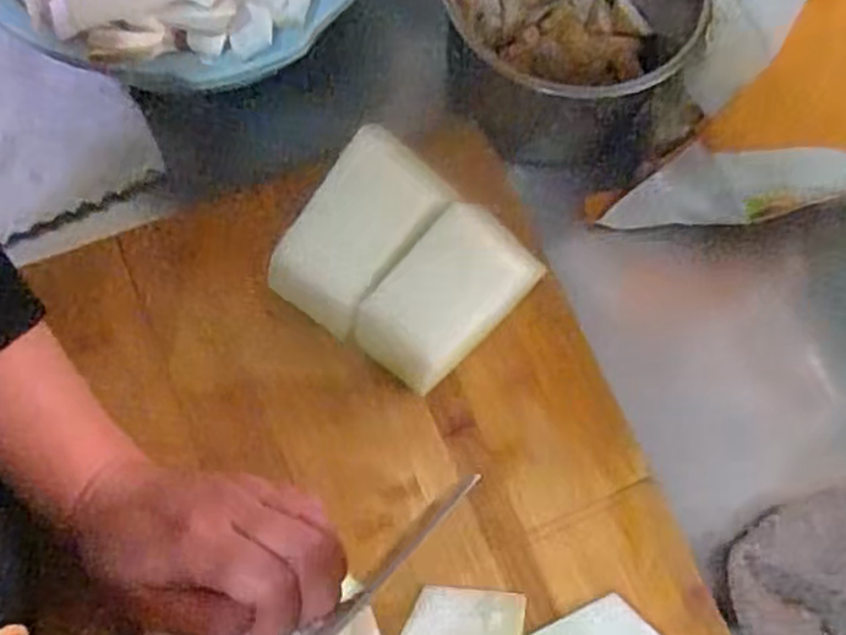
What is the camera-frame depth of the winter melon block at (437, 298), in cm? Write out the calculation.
Opposite edges: (506, 230), (378, 366)
Physical size across the view ≈ 9.0 cm
Apparent size = √((506 - 378)² + (366 - 230)²) = 187 px
Focal length ≈ 820 px
Distance from the camera = focal length · physical size / apparent size = 820 · 9.0 / 187 = 39.5 cm
